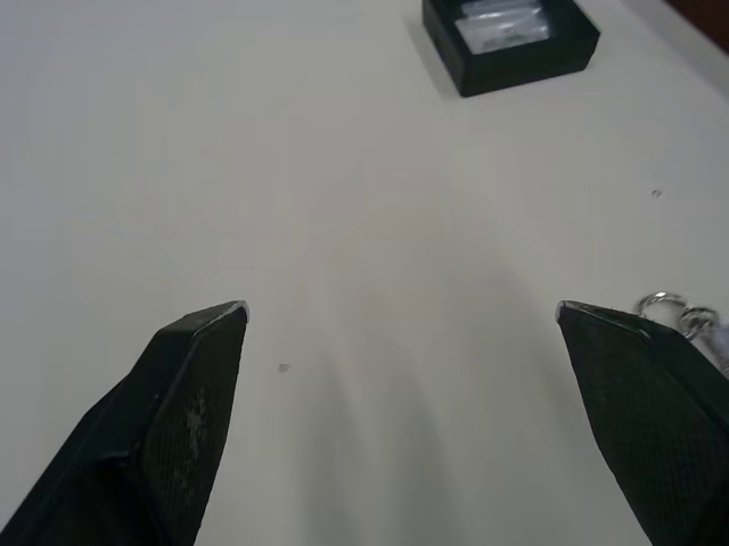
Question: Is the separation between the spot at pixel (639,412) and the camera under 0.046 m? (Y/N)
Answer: N.

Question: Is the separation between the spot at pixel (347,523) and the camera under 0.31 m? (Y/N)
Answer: Y.

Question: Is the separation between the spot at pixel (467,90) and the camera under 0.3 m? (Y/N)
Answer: Y.

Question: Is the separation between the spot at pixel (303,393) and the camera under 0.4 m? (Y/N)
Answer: Y.

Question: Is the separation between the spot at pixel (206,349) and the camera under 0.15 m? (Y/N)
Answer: Y.

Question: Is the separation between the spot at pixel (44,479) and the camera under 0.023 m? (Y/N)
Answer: N.

